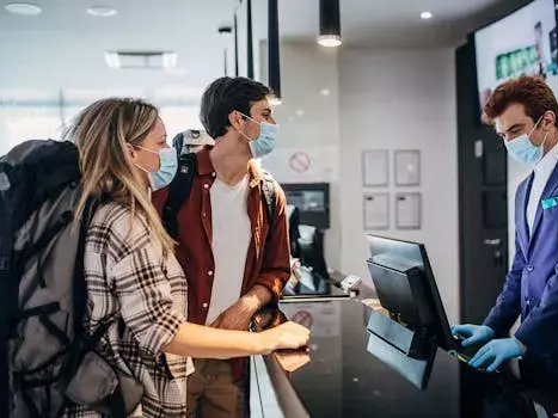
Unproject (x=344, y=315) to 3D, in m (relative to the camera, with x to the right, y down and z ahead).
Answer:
(0.25, 0.41, 2.51)

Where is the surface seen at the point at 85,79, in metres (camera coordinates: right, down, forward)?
(-2.19, -1.47, 7.39)

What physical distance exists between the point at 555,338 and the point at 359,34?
150 inches

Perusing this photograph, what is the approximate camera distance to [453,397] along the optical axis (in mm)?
1413

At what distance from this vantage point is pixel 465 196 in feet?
18.6

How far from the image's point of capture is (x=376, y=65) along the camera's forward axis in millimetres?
5724

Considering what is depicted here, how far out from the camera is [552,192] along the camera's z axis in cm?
209

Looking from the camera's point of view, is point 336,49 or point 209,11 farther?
point 336,49

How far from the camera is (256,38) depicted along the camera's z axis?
5344 mm

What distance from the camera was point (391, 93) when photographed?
572 centimetres

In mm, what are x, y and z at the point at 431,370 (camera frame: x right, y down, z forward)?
(385, 407, 1640)

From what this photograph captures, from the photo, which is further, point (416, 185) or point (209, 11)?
point (416, 185)

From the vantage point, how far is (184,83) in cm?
783

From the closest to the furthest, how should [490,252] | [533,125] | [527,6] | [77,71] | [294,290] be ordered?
1. [533,125]
2. [294,290]
3. [527,6]
4. [490,252]
5. [77,71]

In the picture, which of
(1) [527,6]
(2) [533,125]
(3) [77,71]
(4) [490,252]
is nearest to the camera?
(2) [533,125]

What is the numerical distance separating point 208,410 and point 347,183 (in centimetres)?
416

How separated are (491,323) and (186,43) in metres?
4.28

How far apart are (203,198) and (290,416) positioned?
76 cm

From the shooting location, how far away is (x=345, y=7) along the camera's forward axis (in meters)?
4.57

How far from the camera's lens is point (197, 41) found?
5.66m

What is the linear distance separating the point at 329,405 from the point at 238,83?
1155mm

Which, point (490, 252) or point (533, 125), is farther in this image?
point (490, 252)

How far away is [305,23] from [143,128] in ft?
12.3
